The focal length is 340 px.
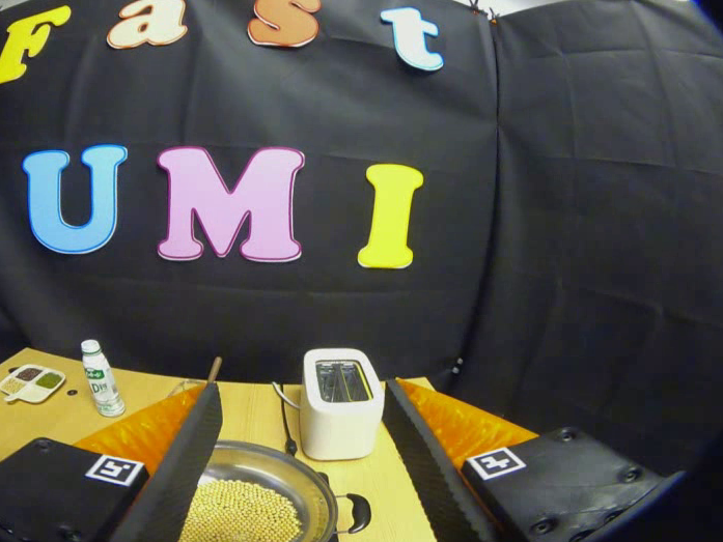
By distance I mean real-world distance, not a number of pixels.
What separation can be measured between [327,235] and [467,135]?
59.0 centimetres

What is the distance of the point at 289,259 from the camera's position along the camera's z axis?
0.912m

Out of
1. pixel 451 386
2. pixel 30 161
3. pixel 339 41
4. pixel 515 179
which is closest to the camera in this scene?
pixel 30 161

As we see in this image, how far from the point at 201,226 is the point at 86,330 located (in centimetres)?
53.2

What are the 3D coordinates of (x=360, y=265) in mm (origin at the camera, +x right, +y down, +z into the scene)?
(-2, -17, 974)

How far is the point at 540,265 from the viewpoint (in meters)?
0.914

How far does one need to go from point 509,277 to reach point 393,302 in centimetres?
39.4

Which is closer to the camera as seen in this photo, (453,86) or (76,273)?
(76,273)

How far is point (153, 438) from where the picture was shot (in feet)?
0.275

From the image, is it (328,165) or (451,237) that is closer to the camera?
(328,165)

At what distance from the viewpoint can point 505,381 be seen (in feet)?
3.304

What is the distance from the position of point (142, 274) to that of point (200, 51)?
2.552ft

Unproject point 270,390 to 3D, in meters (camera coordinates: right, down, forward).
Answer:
(-0.215, 0.346, 0.773)

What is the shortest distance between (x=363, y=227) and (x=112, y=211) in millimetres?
722

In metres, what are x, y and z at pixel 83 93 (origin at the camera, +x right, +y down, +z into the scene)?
(-0.757, -0.559, 0.560)

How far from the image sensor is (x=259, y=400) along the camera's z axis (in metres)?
0.718

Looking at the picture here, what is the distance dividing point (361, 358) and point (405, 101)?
82.4 centimetres

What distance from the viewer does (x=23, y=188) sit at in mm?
535

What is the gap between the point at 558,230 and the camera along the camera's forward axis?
2.804 feet

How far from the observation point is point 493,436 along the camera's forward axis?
96 millimetres

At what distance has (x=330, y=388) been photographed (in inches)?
21.80

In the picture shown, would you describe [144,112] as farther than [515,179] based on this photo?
No

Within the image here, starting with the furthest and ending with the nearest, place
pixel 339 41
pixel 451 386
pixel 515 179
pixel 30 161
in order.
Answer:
pixel 451 386
pixel 515 179
pixel 339 41
pixel 30 161
